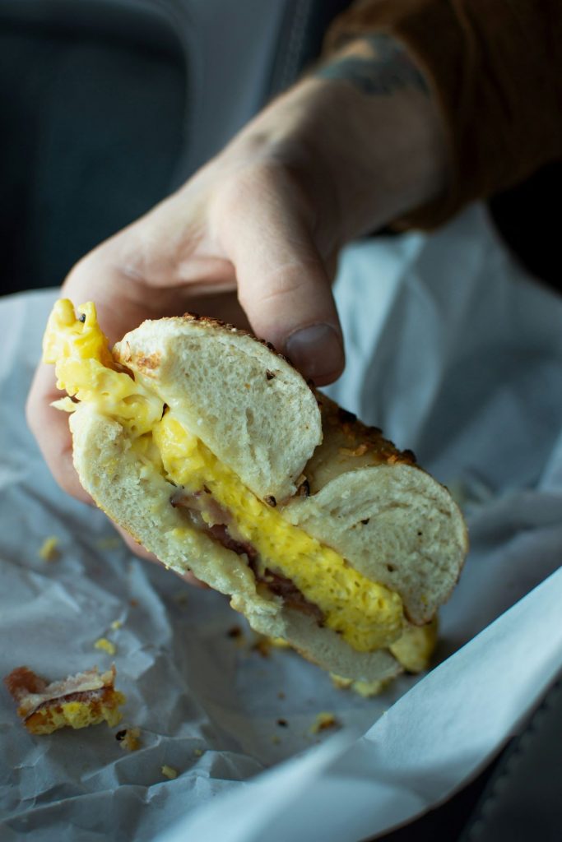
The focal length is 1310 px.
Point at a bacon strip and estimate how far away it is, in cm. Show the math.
Position in the image: (239, 546)
Opposite edges: (178, 488), (320, 623)
Size in pixels = √((320 - 178)² + (623 - 488)²) = 196 px
True size ≈ 4.7 cm
Depth = focal length × true size / size in pixels = 1310 × 4.7 / 196 = 31.4 cm
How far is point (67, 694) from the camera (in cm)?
31.3
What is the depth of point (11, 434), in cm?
40.1
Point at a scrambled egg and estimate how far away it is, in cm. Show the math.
Position in the image: (203, 469)
Opposite edges: (46, 330), (392, 640)
Size in pixels = √((392 - 46)² + (640 - 330)²) = 465 px
True size ≈ 11.0 cm
Depth = focal length × true size / size in pixels = 1310 × 11.0 / 465 = 31.0 cm
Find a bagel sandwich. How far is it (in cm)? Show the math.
Position in the image: (259, 488)
Opposite edges: (47, 326), (431, 620)
Size in pixels = √((431 - 47)² + (620 - 326)²) = 484 px
True size ≈ 11.4 cm
Depth = focal length × true size / size in pixels = 1310 × 11.4 / 484 = 30.9 cm
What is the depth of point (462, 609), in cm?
38.6
